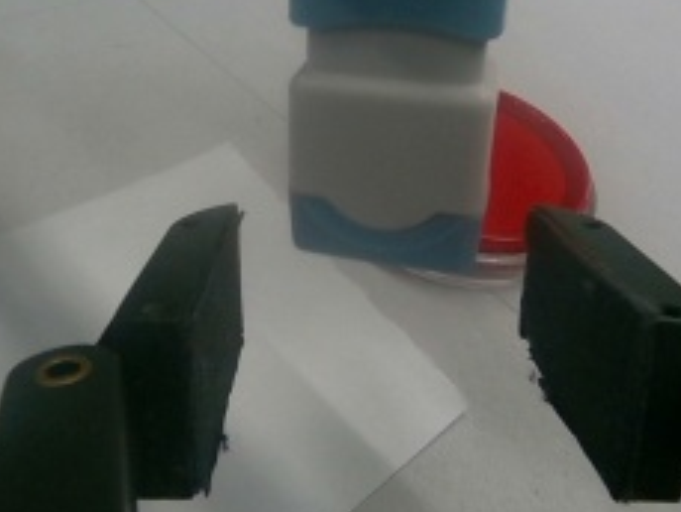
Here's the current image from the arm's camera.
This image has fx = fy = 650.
the spot at (230,233) z-depth = 97 millimeters
the spot at (173,436) camera depth = 75 millimeters
the spot at (52,233) camera range = 164 millimeters
measured depth of the spot at (510,218) = 176 millimeters
